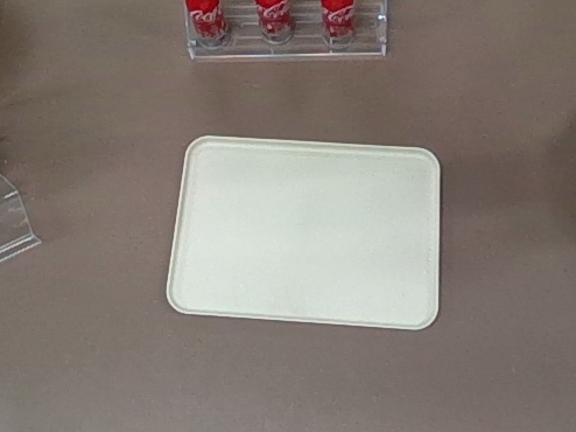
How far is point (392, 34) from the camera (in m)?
1.197
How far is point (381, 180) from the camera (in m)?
1.109
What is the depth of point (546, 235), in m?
1.071
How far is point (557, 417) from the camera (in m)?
0.981
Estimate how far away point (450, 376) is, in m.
1.006
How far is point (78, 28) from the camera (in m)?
1.235
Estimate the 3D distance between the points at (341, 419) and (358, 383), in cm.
5.1
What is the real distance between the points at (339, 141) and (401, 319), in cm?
27.2
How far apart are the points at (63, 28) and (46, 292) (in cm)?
43.0
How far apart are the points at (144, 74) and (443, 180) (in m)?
0.491
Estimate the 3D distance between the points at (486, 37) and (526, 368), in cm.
49.7
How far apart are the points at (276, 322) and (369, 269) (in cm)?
14.7
